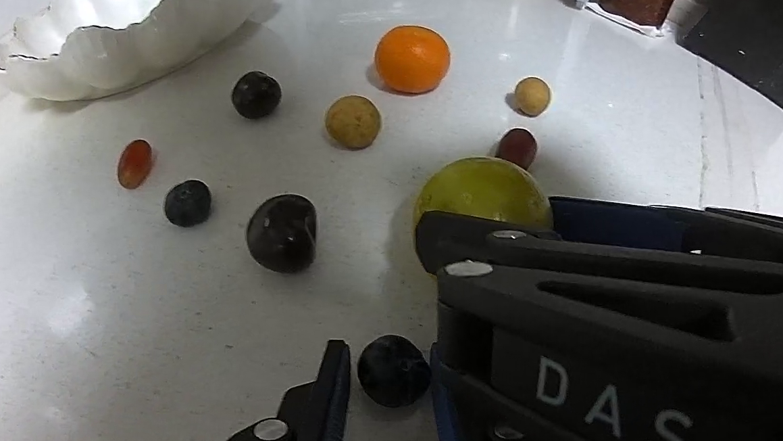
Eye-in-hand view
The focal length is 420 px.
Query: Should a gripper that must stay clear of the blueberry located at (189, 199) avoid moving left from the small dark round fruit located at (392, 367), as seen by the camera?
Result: yes
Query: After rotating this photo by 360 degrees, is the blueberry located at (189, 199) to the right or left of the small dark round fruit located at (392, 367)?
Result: left
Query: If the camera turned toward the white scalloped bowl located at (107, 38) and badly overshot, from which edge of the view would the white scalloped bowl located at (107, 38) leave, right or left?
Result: right
